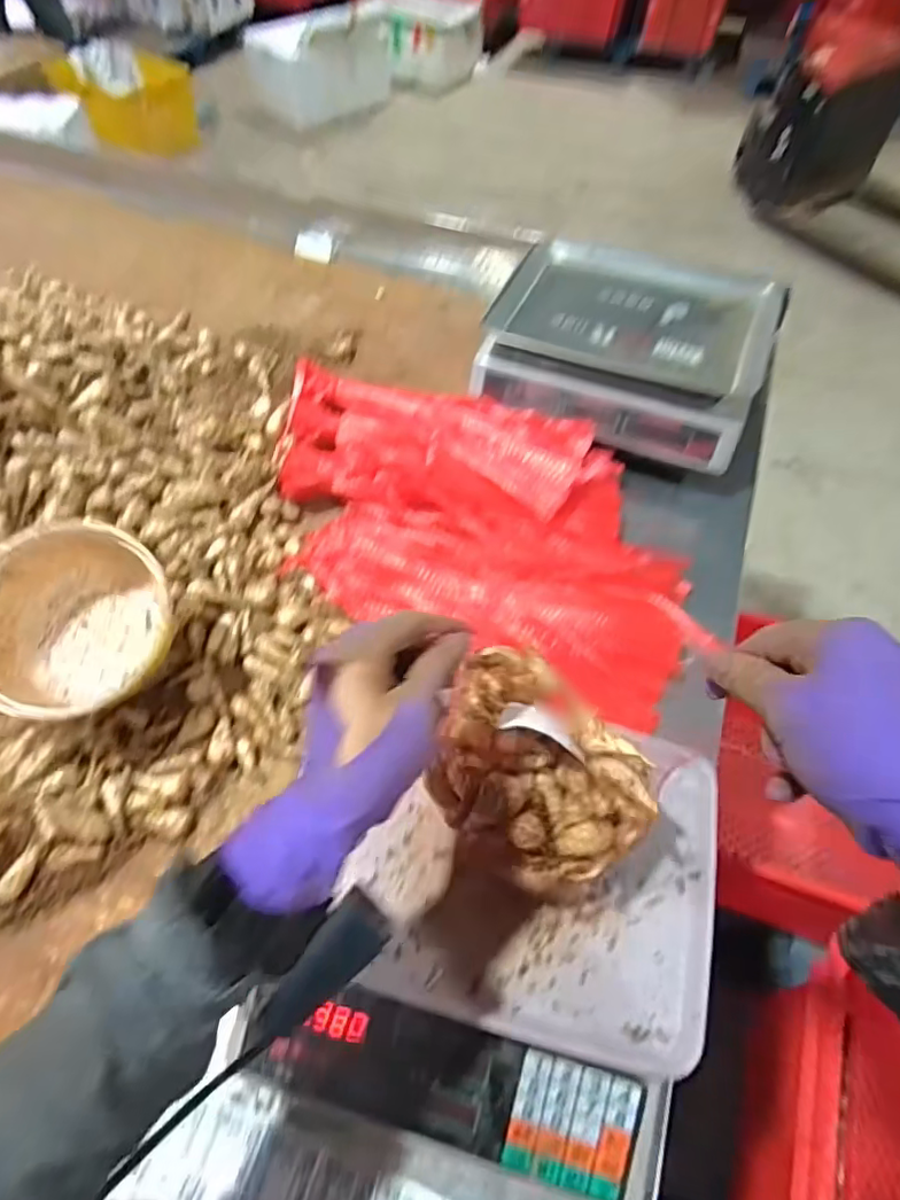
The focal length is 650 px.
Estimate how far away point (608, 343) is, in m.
0.800
